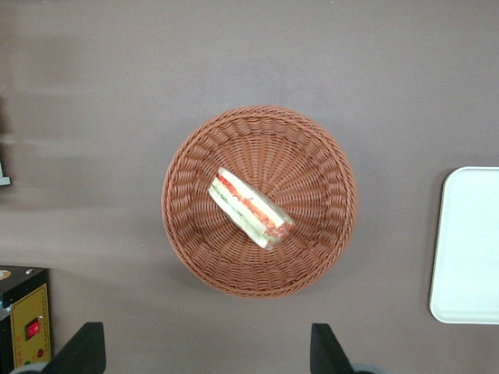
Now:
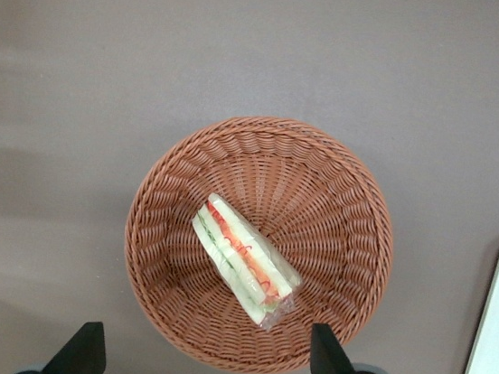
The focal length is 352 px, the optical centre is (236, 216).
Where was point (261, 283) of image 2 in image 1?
[262, 220]
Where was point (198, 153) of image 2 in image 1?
[206, 139]
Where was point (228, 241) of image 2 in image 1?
[236, 198]
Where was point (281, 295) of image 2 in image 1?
[277, 225]
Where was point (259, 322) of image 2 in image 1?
[264, 246]
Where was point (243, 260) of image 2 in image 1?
[248, 208]
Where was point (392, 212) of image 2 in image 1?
[357, 165]
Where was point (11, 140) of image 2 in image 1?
[67, 150]
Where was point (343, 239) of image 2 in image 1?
[322, 190]
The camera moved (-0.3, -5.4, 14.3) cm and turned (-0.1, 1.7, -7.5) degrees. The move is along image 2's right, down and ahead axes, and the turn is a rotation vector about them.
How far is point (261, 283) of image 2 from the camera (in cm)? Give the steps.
Same point in image 1: (262, 220)
Lens distortion: small
Corrected for the turn = (262, 220) rotated by (0.1, -1.7, 7.5) degrees = (251, 222)
Disparity in y = 222 - 283 = -61 px
Pixels from centre = 222 - 216 = 6 px
Depth = (focal length × move down - pixels from centre × move ahead) / disparity = (352 × (-5.4) - 6 × 14.3) / (-61) = (-1900.8 - 85.8) / (-61) = -1986.6 / (-61) = 32.6 cm
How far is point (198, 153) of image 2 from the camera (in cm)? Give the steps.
Same point in image 1: (206, 139)
Lens distortion: small
Corrected for the turn = (206, 139) rotated by (0.1, -1.7, 7.5) degrees = (206, 134)
Disparity in y = 134 - 153 = -19 px
Pixels from centre = 134 - 216 = -82 px
Depth = (focal length × move down - pixels from centre × move ahead) / disparity = (352 × (-5.4) - (-82) × 14.3) / (-19) = (-1900.8 - (-1172.6)) / (-19) = -728.2 / (-19) = 38.3 cm
